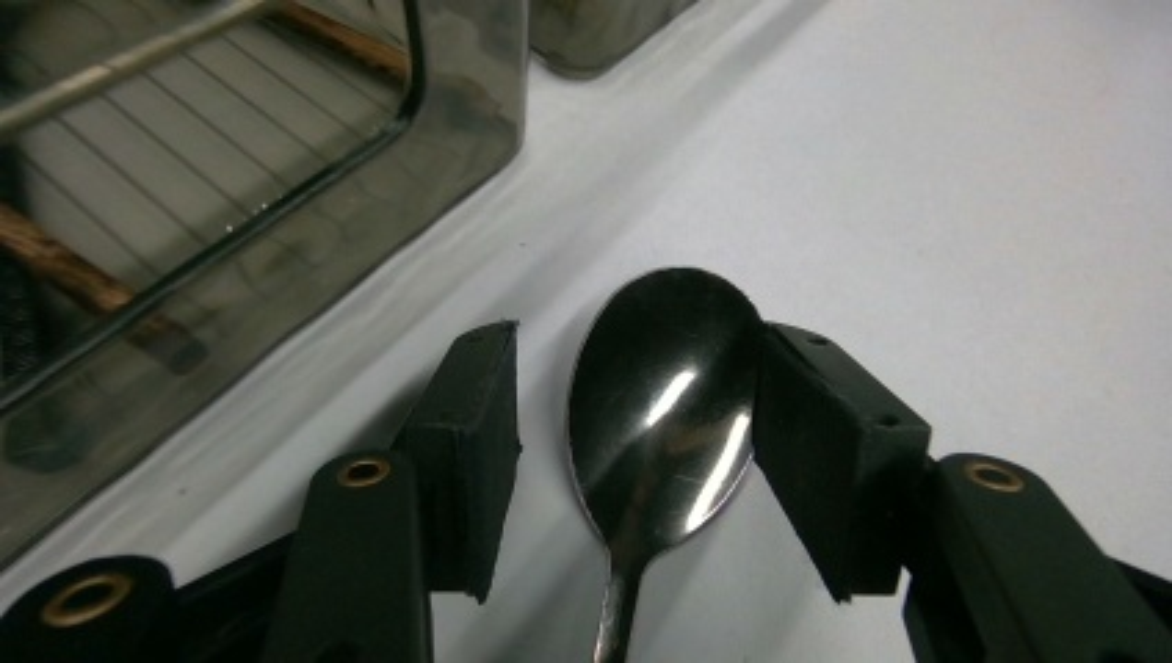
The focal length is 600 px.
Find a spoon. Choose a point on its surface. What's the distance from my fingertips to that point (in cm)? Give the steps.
Where the fingertips would meet: pixel (640, 365), depth: about 11.2 cm
Spoon: pixel (664, 374), depth: about 9.7 cm
Ahead = object depth - fingertip depth = 9.7 - 11.2 = -1.5 cm
Right of the fingertips: about 0.3 cm
Down from the fingertips: about 0.0 cm
Distance = sqrt(ahead^2 + right^2 + down^2) = sqrt((-1.5)^2 + 0.3^2 + 0.0^2) = 1.5 cm
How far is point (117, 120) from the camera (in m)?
0.13
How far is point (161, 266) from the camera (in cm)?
11.7
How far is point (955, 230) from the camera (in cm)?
15.0
